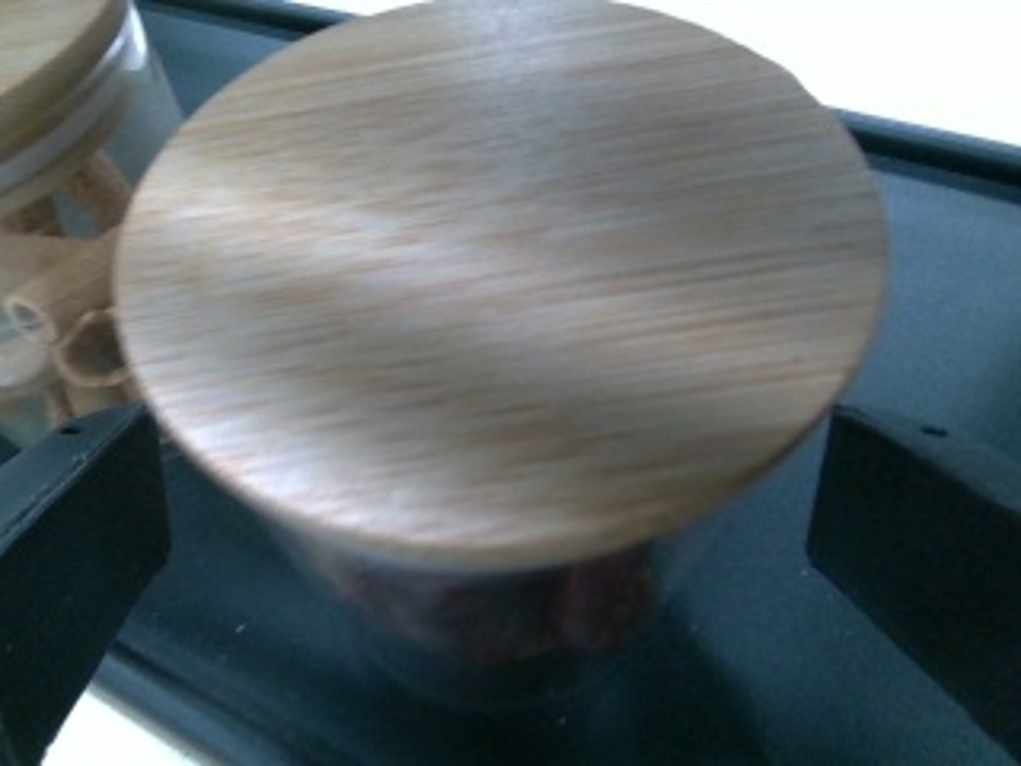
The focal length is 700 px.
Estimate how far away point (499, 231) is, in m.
0.062
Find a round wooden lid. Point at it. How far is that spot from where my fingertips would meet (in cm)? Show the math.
Where the fingertips would meet: at (478, 422), depth: about 11.2 cm
Round wooden lid: at (508, 272), depth: about 5.9 cm
Forward = object depth - fingertip depth = 5.9 - 11.2 = -5.3 cm
Right of the fingertips: about -0.2 cm
Down from the fingertips: about -1.6 cm
Total distance = sqrt(forward^2 + right^2 + down^2) = sqrt((-5.3)^2 + (-0.2)^2 + (-1.6)^2) = 5.5 cm
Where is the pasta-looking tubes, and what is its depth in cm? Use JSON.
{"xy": [87, 285], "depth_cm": 11.3}
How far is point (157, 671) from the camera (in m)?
0.125
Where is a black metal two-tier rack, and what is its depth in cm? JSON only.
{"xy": [993, 225], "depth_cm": 16.9}
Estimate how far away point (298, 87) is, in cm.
7.6
